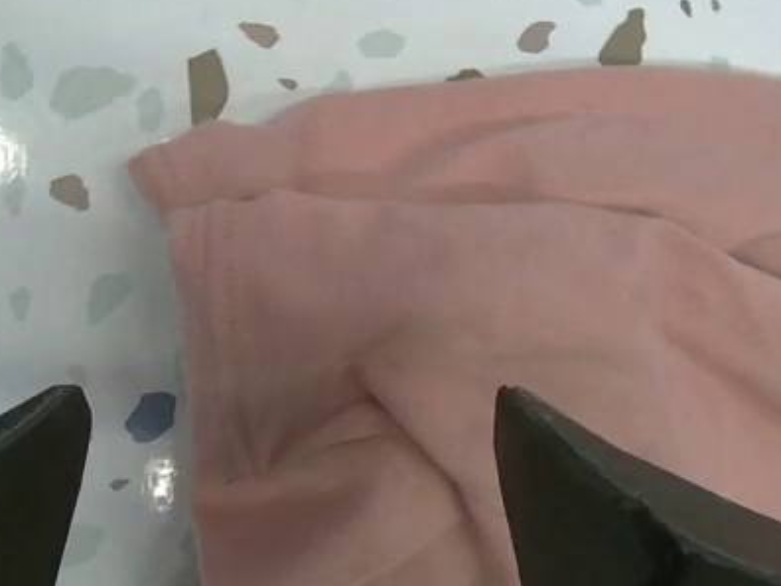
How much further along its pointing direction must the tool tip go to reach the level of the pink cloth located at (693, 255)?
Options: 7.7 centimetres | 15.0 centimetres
7.7 centimetres

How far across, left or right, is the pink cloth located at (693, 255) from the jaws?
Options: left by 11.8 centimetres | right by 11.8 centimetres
right by 11.8 centimetres

